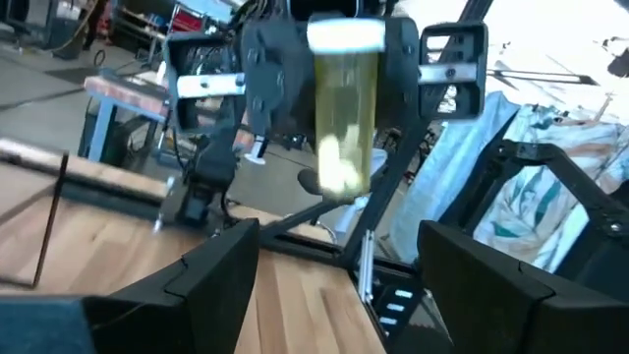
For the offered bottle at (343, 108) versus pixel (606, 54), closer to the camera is the offered bottle at (343, 108).
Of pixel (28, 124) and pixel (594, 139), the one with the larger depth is pixel (28, 124).
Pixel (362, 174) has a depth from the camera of 142 mm.
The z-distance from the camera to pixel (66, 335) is 35 mm.
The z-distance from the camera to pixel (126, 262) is 480 mm.
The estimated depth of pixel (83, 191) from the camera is 573 mm.
